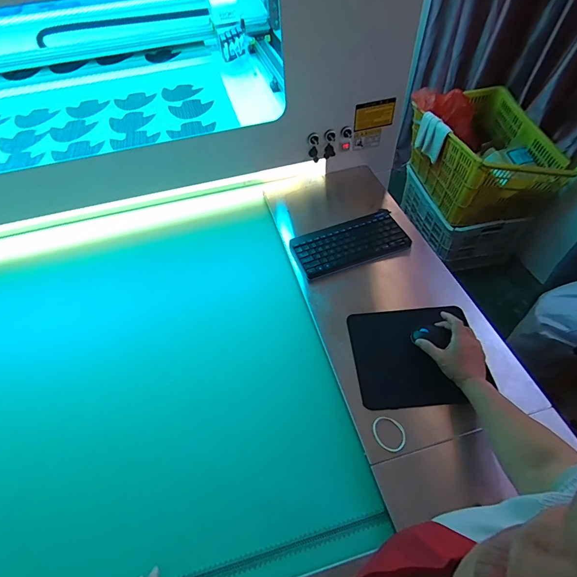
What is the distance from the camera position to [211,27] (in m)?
1.90

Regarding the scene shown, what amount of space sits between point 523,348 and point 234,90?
1.71m

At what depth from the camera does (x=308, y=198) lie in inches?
45.50

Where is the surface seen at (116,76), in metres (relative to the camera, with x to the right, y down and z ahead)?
(-0.963, -1.188, 1.964)

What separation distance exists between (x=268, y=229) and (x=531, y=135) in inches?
57.72

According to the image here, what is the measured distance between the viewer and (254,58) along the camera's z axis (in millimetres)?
1828

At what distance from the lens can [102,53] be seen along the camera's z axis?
2.02 metres

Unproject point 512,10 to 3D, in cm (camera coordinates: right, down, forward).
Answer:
(98.6, -122.4, 155.8)

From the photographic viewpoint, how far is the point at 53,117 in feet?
5.23

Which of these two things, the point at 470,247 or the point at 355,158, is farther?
the point at 470,247

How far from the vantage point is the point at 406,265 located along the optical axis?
34.30 inches

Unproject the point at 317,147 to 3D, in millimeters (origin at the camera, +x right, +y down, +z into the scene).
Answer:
(87, -416, 1037)

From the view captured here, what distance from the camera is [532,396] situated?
657 millimetres

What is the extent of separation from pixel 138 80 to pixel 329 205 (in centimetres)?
142.3

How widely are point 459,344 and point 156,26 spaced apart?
2308mm

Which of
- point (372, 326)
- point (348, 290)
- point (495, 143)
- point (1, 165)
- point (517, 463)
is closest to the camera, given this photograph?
point (517, 463)

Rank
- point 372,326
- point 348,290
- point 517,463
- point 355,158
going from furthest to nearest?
point 355,158, point 348,290, point 372,326, point 517,463

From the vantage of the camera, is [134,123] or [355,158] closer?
[355,158]

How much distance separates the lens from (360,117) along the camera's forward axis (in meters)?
1.02

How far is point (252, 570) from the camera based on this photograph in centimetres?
54.0

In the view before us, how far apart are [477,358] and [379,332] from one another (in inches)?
7.43

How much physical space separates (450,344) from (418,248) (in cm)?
30.2

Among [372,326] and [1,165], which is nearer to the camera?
[372,326]
